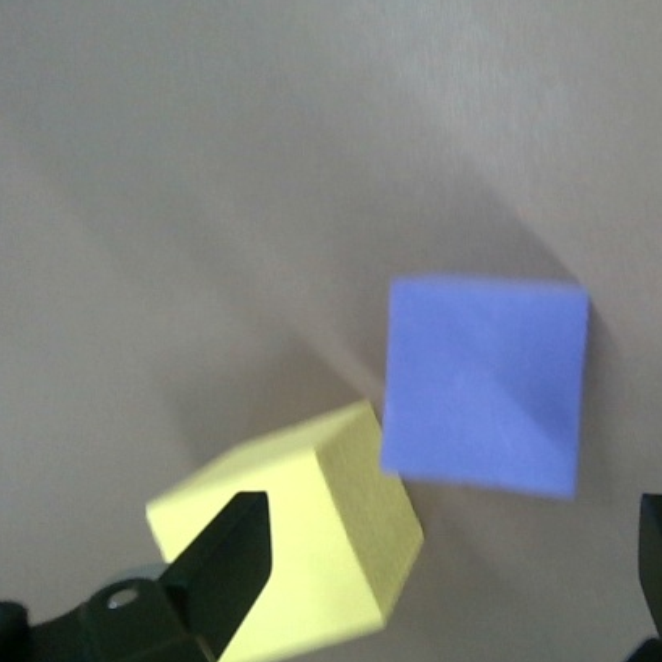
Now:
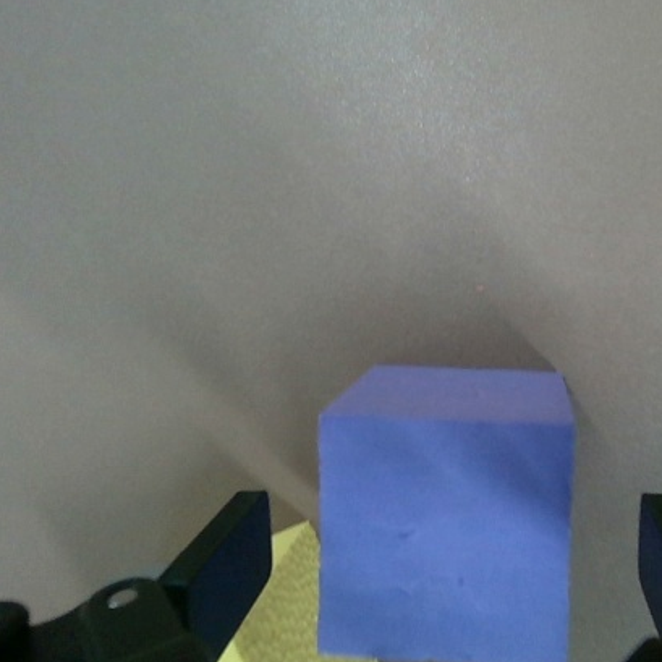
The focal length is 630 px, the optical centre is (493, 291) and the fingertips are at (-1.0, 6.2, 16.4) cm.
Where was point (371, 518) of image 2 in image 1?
[425, 366]
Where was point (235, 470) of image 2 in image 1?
[313, 357]
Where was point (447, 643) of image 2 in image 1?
[480, 466]
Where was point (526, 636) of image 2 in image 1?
[542, 465]
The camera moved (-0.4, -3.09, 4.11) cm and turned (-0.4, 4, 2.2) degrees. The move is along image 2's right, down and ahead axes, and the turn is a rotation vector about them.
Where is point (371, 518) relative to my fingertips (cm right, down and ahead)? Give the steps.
In image 1: (425, 366)
Lens distortion: small
With the camera's turn undone = (425, 366) rotated by (0.4, -4, -2.2) degrees = (383, 366)
Shift in y = 366 - 518 = -152 px
Pixels from centre = 366 - 291 = 75 px
Depth = (focal length × move down - pixels from centre × move ahead) / shift = (630 × (-3.09) - 75 × 4.11) / (-152) = (-1946.7 - 308.25) / (-152) = -2254.95 / (-152) = 14.8 cm
Right of the camera = (x - centre x) × depth / focal length = (371 - 493) × 14.8 / 630 = -2.9 cm
Down from the camera = (y - centre y) × depth / focal length = (518 - 291) × 14.8 / 630 = 5.3 cm
Offset = (right, down, depth) - fingertips = (-2.9, 5.3, 14.8) - (-1.0, 6.2, 16.4) = (-1.9, -0.9, -1.6) cm
Would closing now pinch that exact spot? yes
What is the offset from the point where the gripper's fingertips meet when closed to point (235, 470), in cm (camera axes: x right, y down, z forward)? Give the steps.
In image 1: (313, 357)
Lens distortion: small
With the camera's turn undone = (313, 357) rotated by (0.4, -4, -2.2) degrees = (267, 362)
Shift in y = 362 - 470 = -108 px
Pixels from centre = 362 - 291 = 71 px
Depth = (focal length × move down - pixels from centre × move ahead) / shift = (630 × (-3.09) - 71 × 4.11) / (-108) = (-1946.7 - 291.81) / (-108) = -2238.51 / (-108) = 20.7 cm
Right of the camera = (x - centre x) × depth / focal length = (235 - 493) × 20.7 / 630 = -8.5 cm
Down from the camera = (y - centre y) × depth / focal length = (470 - 291) × 20.7 / 630 = 5.9 cm
Offset = (right, down, depth) - fingertips = (-8.5, 5.9, 20.7) - (-1.0, 6.2, 16.4) = (-7.5, -0.3, 4.3) cm
Would closing now pinch that exact spot? no
